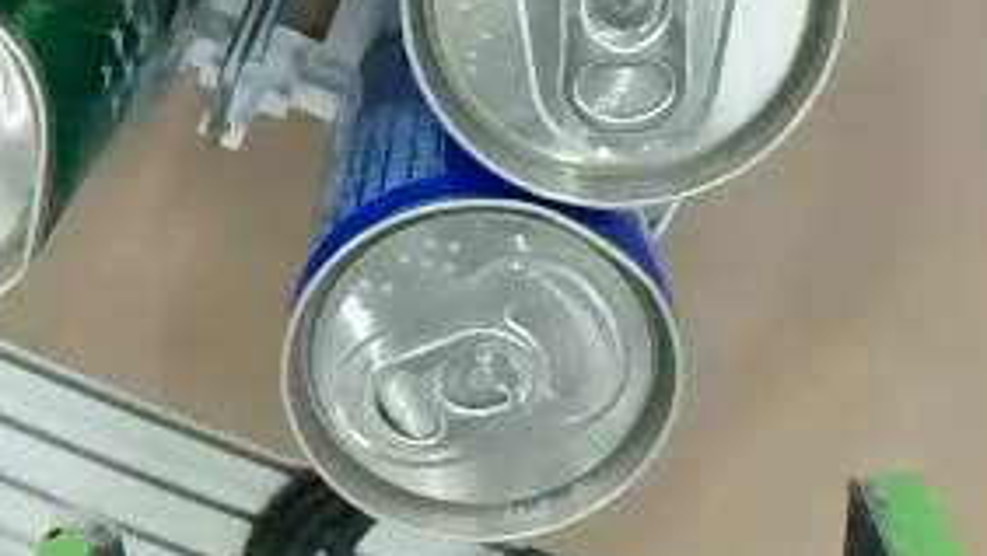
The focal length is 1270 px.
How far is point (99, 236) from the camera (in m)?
0.300
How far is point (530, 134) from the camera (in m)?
0.147
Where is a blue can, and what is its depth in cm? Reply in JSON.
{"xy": [488, 365], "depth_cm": 16.0}
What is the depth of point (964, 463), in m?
0.350
